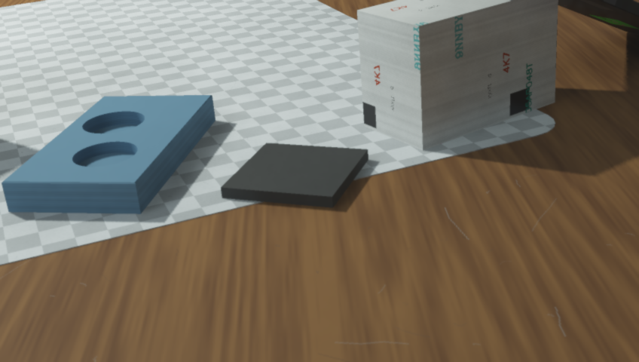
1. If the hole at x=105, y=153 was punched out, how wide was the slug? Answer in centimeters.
approx. 2.7 cm
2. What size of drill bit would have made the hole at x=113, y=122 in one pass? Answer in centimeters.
approx. 2.8 cm
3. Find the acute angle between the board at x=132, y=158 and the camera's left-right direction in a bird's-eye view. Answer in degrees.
approx. 79°
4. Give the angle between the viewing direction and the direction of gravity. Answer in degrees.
approx. 66°
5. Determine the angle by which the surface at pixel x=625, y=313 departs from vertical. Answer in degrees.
approx. 90°
